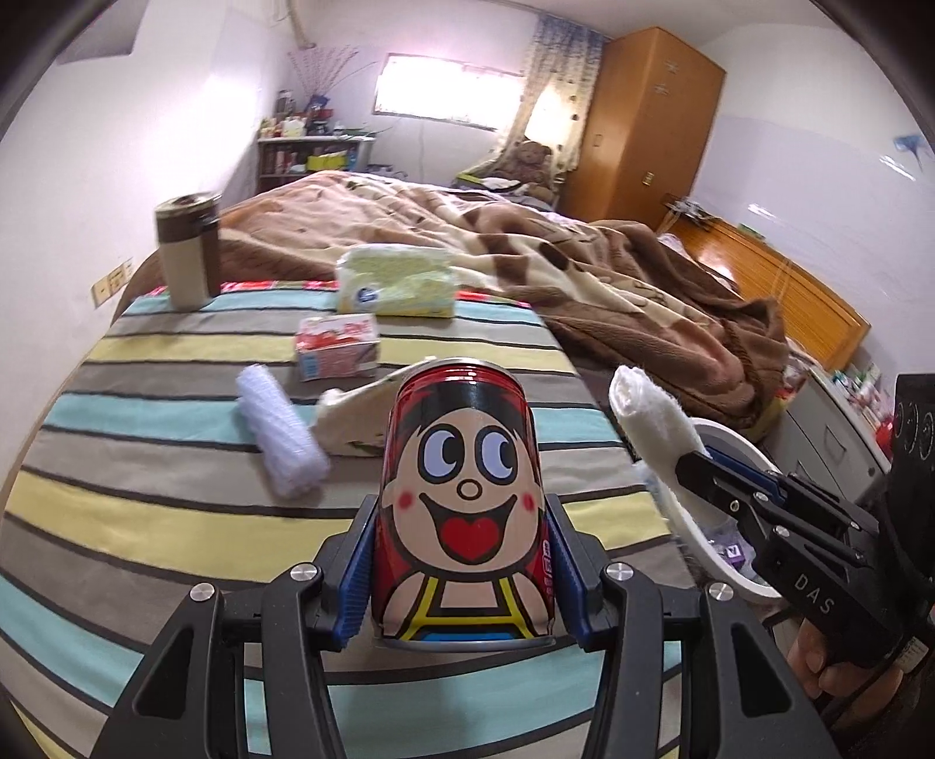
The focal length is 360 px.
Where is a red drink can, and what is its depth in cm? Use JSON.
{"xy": [462, 567], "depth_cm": 8.0}
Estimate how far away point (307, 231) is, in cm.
64.5
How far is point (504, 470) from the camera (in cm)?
9.4
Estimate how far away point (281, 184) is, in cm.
175.6
